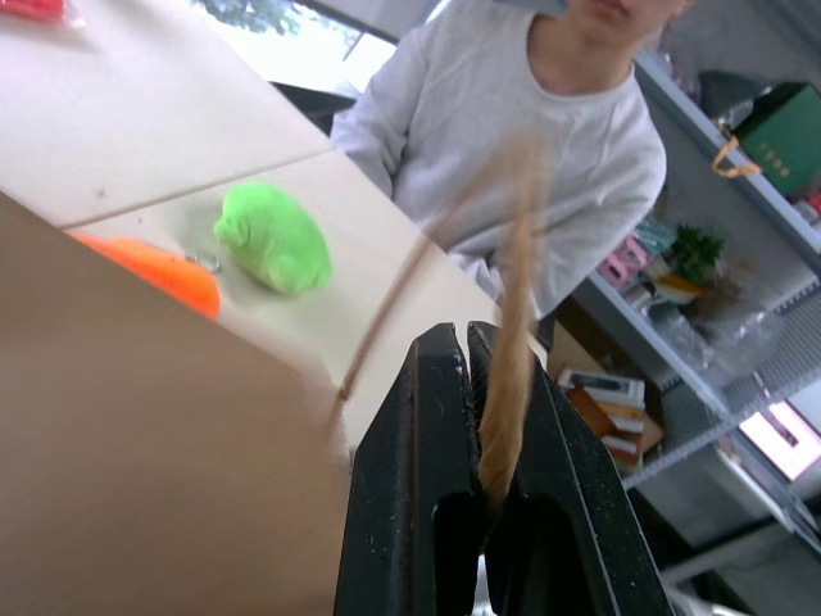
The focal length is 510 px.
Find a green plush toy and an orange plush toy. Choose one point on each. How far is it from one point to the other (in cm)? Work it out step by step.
Green plush toy: at (275, 240), depth ≈ 35.0 cm
Orange plush toy: at (186, 281), depth ≈ 26.9 cm
Difference across the image ≈ 4.1 cm
Depth difference = 35.0 - 26.9 = 8.1 cm
Distance = sqrt(difference across the image^2 + depth difference^2) = sqrt(4.1^2 + 8.1^2) = 9.1 cm
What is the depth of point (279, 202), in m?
0.366
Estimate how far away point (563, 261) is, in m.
0.790
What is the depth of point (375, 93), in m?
0.810
